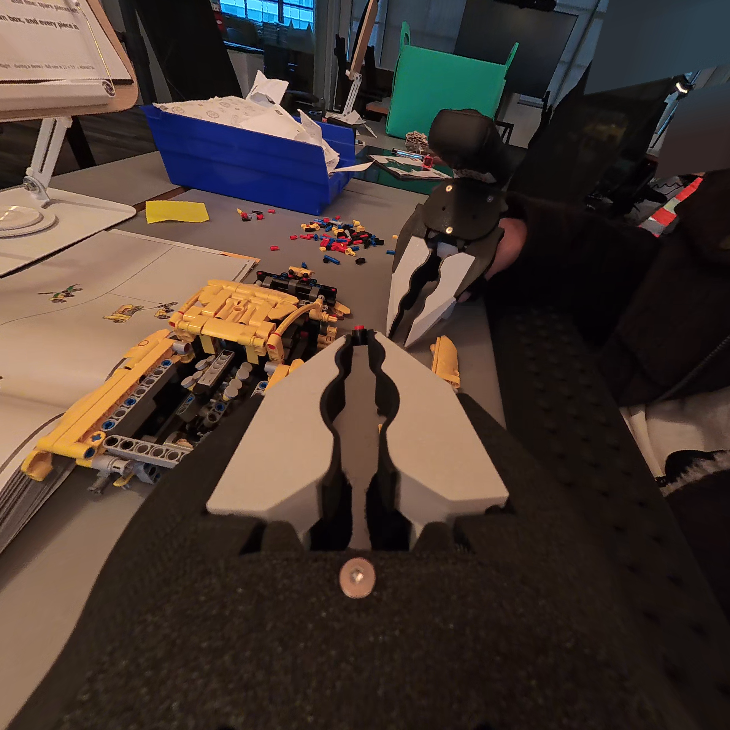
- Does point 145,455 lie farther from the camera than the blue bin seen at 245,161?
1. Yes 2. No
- 2. No
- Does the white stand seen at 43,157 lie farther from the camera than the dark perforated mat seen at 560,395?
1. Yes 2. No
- 1. Yes
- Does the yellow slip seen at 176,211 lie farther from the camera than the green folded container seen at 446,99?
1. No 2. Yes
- 1. No
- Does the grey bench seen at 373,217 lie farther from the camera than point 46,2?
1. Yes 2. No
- 1. Yes
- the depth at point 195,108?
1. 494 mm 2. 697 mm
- 1. 494 mm
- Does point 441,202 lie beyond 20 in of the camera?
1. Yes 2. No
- 2. No
